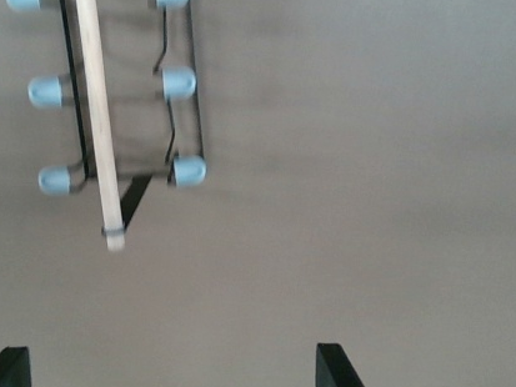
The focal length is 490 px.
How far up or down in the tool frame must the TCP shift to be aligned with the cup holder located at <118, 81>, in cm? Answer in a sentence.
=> In the end effector's frame, the vertical correction needed to align with the cup holder located at <118, 81> is 12.6 cm up.
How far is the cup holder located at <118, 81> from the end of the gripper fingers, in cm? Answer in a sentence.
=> The distance from the fingertips to the cup holder located at <118, 81> is 39.5 cm.
